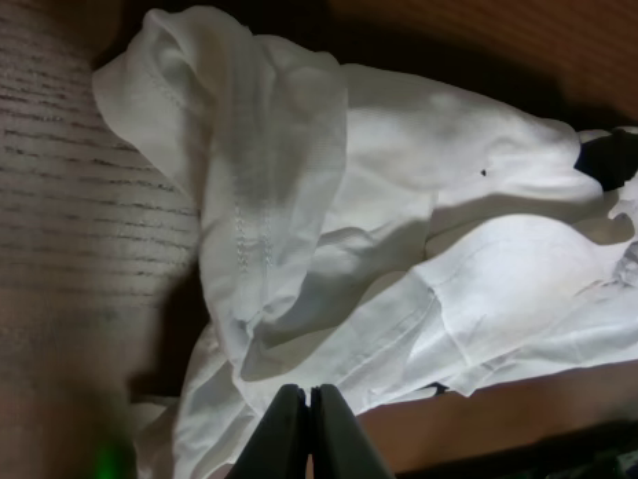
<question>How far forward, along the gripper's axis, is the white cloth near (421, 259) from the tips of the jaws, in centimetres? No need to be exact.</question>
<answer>Approx. 8 cm.</answer>
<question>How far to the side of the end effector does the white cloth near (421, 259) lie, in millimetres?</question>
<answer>42 mm right.</answer>
